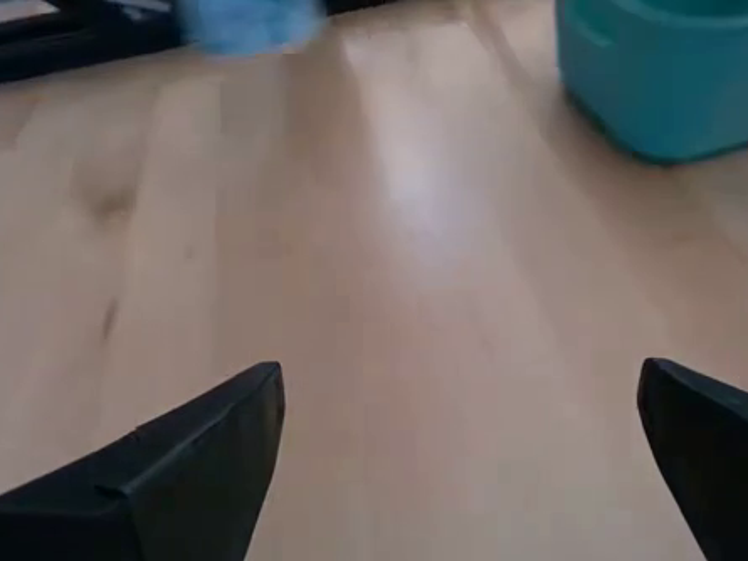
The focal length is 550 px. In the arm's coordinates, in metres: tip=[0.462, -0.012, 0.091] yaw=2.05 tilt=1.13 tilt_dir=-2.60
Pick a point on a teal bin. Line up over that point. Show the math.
Teal bin: pixel (703, 76)
Spot straight below the gripper: (490, 553)
Offset right in the picture ≈ 0.112 m
Offset up in the picture ≈ 0.172 m
Picture right, in the arm's axes = (cos(yaw), sin(yaw)) = (cos(2.05), sin(2.05)) = (-0.461, 0.887)
Picture up, in the arm's axes = (-sin(yaw), cos(yaw)) = (-0.887, -0.461)
Move = offset right * picture right + offset up * picture up = 0.112 * (-0.461, 0.887) + 0.172 * (-0.887, -0.461) = (-0.204, 0.020) m
New position = tip + move = (0.462, -0.012) + (-0.204, 0.020) = (0.258, 0.008) m
Distance to move = sqrt((-0.204)^2 + 0.020^2) = 0.205 m
Already lined up (within 0.02 m)? 0.205 >= 0.02, so no
